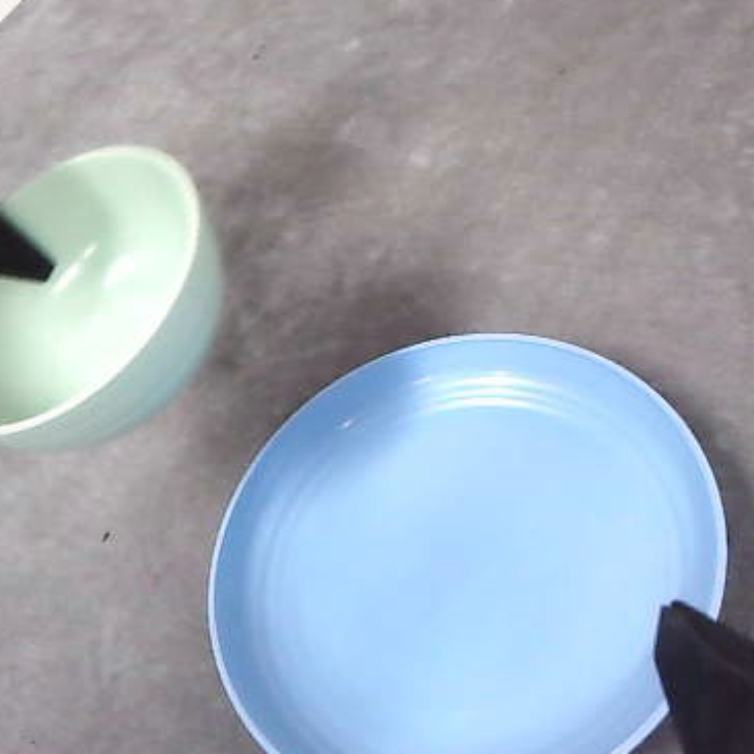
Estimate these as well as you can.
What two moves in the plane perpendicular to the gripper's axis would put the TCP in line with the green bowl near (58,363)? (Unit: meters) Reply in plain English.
In the end effector's frame, pointing the fingers straight at the green bowl near (58,363) calls for a shift of 0.117 meters to the left and 0.061 meters down.

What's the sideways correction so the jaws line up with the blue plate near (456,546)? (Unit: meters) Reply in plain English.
Lining my fingers up with the blue plate near (456,546) takes a sideways move of 0.056 meters to the right.

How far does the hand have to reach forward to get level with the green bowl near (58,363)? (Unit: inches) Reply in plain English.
Ignoring sideways offset, the green bowl near (58,363) is ahead of the fingertips along the approach axis by 11.8 inches.

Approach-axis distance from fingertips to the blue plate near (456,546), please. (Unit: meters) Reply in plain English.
In the pointing direction, the distance still to close between the jaws and the blue plate near (456,546) is 0.223 meters.

